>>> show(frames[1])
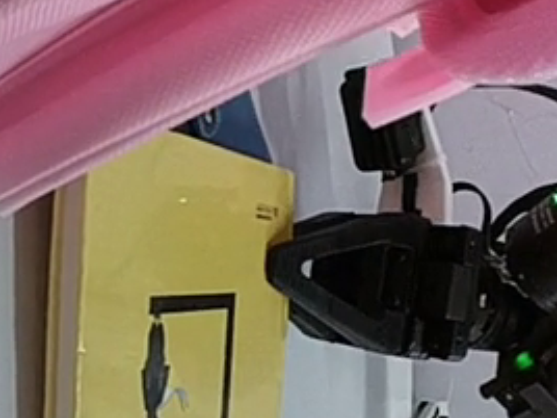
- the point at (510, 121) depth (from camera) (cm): 70.1
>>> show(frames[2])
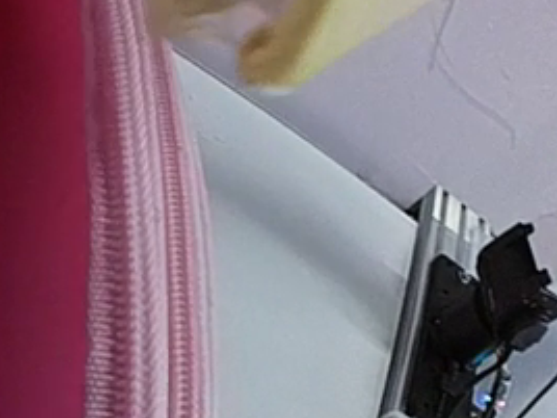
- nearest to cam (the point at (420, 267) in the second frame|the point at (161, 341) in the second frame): point at (161, 341) in the second frame
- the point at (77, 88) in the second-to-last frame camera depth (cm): 11.3
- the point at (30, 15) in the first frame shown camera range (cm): 8.3
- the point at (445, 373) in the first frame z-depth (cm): 73.1
